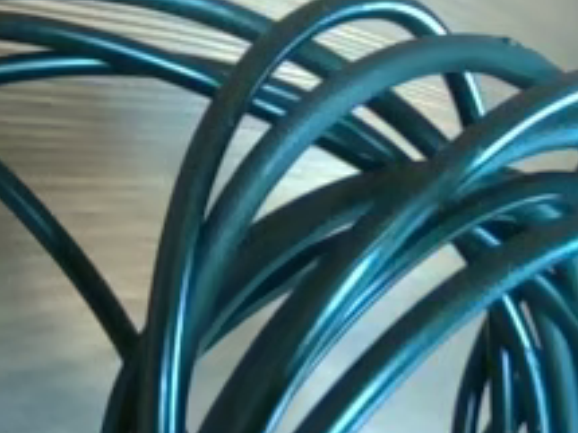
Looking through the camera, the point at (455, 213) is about 0.093 metres away.
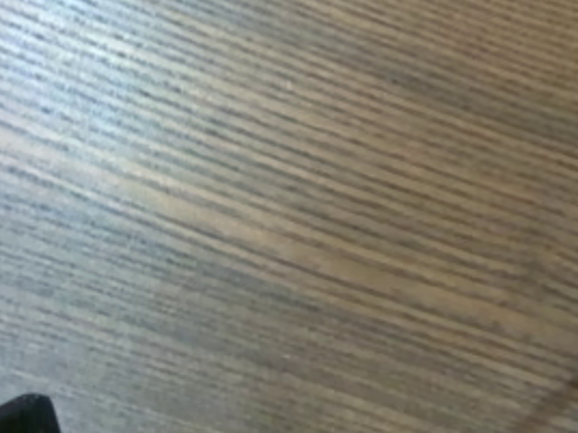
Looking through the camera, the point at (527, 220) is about 0.150 metres away.
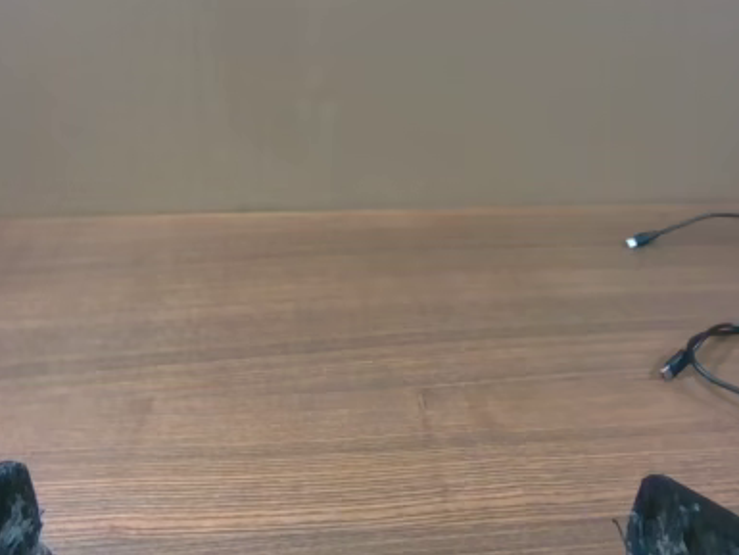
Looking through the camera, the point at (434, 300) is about 0.477 metres away.
